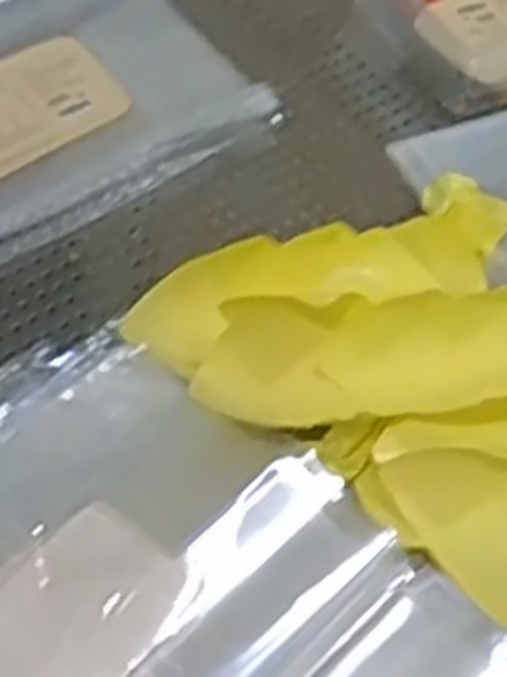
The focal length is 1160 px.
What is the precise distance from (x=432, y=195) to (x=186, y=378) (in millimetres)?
215

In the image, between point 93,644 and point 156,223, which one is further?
point 156,223

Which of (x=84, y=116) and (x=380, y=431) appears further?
(x=84, y=116)

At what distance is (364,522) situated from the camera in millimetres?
639

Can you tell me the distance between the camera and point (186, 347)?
0.705m

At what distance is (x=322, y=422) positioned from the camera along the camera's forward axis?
677 mm

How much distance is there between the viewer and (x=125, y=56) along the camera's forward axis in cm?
88.9

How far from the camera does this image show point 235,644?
0.571m

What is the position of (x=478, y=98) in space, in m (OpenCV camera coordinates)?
(0.165, -0.175, 0.859)

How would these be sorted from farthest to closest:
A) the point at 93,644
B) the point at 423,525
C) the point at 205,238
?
1. the point at 205,238
2. the point at 423,525
3. the point at 93,644

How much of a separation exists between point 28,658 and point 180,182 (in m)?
0.361

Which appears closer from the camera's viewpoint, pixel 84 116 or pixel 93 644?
pixel 93 644

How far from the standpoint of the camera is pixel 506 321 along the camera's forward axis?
0.673 m

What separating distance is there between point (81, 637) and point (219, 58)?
489mm

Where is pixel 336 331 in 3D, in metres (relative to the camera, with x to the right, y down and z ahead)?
(0.049, -0.004, 0.679)

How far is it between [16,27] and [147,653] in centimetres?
53.6

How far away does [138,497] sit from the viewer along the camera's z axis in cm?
61.9

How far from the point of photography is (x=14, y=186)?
81.0 cm

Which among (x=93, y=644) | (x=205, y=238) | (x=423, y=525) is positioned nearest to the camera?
(x=93, y=644)

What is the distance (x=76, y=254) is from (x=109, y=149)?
9.5 cm

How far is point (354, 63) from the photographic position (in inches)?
35.39

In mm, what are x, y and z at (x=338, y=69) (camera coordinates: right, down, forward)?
(65, -203, 894)

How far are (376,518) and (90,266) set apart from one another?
0.259 metres
